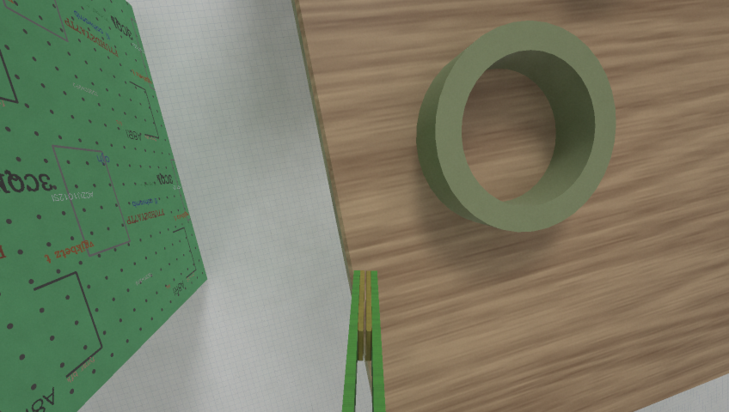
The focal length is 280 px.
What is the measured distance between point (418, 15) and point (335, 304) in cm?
81.1

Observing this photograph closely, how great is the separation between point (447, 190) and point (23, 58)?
0.563 m

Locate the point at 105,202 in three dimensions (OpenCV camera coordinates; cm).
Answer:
(-41.7, -0.6, 45.5)

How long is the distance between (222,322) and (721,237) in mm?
931

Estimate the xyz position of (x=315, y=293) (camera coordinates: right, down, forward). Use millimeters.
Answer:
(-143, 257, 832)

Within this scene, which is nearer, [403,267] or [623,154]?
[403,267]

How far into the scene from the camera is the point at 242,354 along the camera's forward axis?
81.0cm

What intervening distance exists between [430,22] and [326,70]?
2.43 inches

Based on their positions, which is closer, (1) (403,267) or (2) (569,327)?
(1) (403,267)

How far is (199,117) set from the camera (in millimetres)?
725

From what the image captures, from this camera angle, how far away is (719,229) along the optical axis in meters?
0.205

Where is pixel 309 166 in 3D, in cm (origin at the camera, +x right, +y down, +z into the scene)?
(-15.3, -11.2, 79.0)

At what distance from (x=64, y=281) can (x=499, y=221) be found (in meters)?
0.503

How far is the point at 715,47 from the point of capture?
187 mm

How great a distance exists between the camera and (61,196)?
37.8 centimetres

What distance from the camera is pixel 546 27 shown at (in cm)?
13.6

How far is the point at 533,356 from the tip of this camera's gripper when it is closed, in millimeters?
134

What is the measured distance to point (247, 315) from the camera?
80.1 centimetres

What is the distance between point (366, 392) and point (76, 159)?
92.6cm

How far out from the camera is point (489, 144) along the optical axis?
163 millimetres

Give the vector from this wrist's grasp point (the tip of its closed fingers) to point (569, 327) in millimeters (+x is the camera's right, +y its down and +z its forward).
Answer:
(136, 43, 49)

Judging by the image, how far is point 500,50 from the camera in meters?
0.133

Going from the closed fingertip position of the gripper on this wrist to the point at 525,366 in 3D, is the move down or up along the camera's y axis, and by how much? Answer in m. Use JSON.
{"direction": "down", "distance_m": 0.067}
